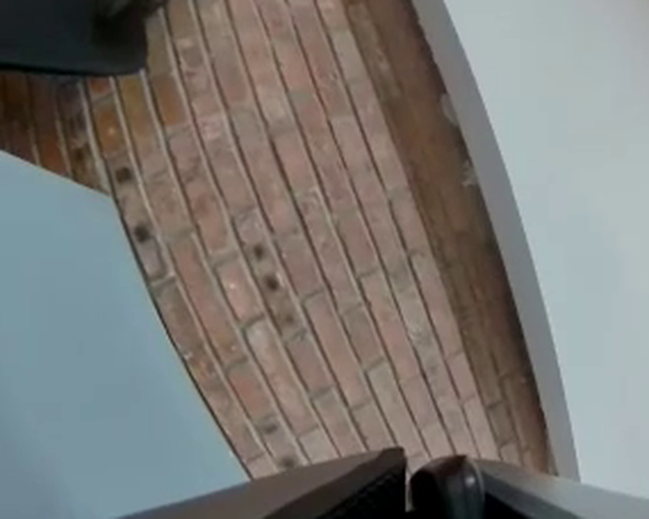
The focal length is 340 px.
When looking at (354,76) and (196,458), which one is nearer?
(196,458)

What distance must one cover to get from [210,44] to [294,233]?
40.0 cm

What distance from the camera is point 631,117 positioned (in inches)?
24.35

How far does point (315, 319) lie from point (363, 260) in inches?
5.72

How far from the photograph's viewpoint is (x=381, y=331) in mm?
670

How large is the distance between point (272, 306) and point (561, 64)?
0.785 metres

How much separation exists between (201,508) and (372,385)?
63.2 cm

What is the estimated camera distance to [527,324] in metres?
0.651

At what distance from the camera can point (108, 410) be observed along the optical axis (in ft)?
1.161

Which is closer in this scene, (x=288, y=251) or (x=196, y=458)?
(x=196, y=458)

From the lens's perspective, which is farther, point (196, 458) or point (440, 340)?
point (440, 340)

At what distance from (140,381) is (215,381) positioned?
0.186m

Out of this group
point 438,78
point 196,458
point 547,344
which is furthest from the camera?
point 438,78

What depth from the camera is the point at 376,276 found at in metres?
0.671

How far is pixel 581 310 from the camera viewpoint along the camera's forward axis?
585 mm

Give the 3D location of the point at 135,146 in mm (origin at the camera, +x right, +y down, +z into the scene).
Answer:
(-341, -199, 603)

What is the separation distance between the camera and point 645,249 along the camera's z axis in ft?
2.030

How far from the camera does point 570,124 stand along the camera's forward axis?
585mm

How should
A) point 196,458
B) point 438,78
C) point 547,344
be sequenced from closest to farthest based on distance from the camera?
point 196,458 < point 547,344 < point 438,78

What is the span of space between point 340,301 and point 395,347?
14.8 cm

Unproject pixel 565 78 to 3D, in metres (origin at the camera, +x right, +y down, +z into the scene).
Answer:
(0.495, -0.414, 0.585)

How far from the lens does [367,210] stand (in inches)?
26.35

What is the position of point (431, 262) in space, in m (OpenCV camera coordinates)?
(0.219, 0.005, 0.688)
